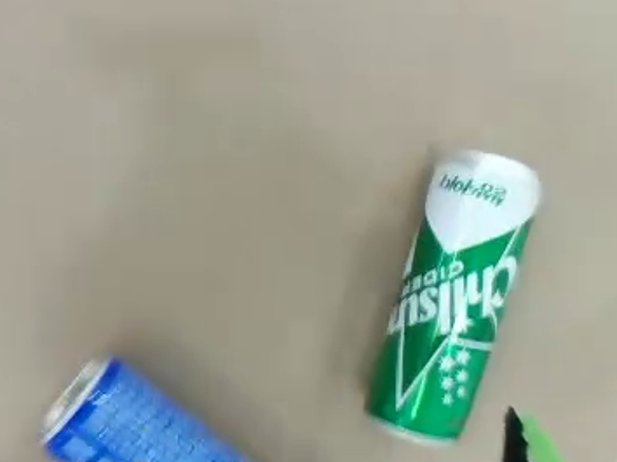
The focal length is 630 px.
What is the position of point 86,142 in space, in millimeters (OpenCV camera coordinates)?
(-102, -42, 277)

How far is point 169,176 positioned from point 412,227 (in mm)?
123

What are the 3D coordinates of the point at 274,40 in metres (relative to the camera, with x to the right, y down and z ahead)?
(-0.016, -0.091, 0.293)

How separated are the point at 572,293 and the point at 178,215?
22.6 cm

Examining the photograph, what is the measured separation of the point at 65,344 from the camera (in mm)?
283

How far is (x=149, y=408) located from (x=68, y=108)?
0.461ft

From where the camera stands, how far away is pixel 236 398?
1.002ft

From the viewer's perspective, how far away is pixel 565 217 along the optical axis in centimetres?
34.0

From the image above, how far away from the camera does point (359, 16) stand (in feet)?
0.987

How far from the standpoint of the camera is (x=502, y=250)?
0.902ft

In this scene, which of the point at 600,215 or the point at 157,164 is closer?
the point at 157,164

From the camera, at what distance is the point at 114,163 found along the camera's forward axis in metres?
0.281

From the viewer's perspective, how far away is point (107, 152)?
0.280 m

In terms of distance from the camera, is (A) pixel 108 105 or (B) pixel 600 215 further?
(B) pixel 600 215

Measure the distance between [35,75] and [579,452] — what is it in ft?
1.241

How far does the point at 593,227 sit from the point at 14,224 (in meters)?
0.312

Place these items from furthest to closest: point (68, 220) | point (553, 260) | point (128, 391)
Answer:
point (553, 260) > point (68, 220) > point (128, 391)

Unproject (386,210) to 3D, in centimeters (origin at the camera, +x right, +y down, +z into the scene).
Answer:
(3.9, -1.1, 31.4)

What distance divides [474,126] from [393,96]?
4.8cm

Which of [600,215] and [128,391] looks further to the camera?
[600,215]

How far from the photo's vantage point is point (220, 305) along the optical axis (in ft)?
0.982

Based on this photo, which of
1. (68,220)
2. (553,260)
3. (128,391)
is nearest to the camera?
(128,391)

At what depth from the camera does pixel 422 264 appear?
28.5 cm
